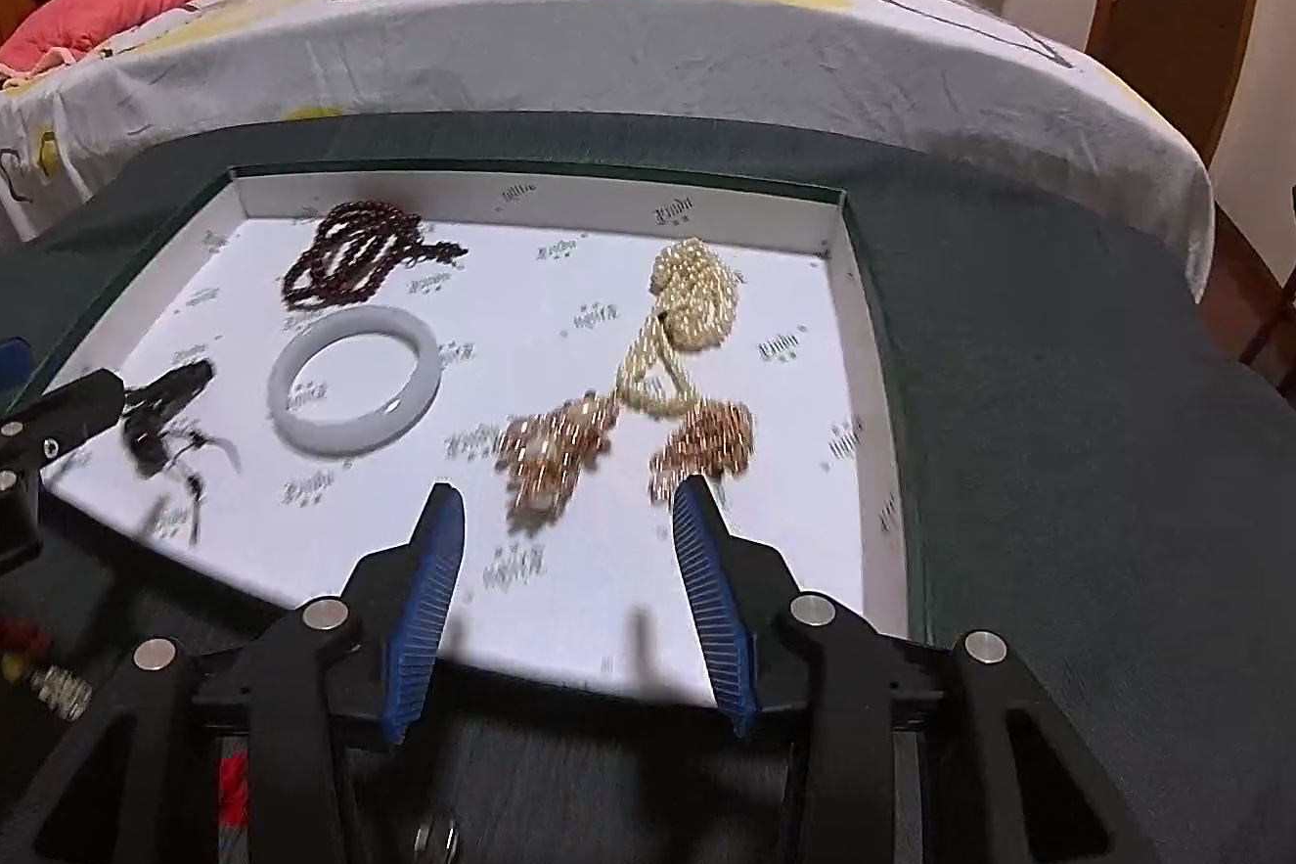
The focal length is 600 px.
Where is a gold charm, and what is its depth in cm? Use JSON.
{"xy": [710, 442], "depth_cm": 18.1}
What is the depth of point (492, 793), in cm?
11.9
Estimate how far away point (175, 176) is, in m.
0.41
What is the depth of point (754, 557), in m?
0.09
